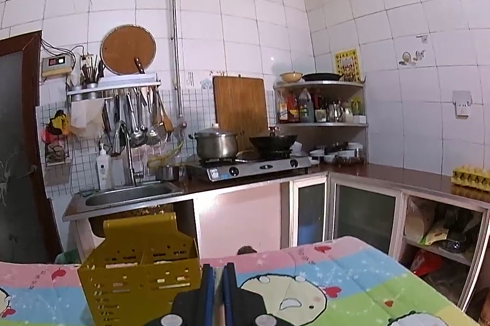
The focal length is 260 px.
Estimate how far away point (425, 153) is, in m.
1.37
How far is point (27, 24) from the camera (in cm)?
109.6
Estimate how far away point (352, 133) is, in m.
1.90
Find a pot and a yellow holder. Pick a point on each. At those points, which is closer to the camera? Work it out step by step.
Pot: pixel (216, 144), depth ~ 142.9 cm
Yellow holder: pixel (133, 276), depth ~ 29.0 cm
Compare the depths: 29.0 < 142.9
Closer to the camera: yellow holder
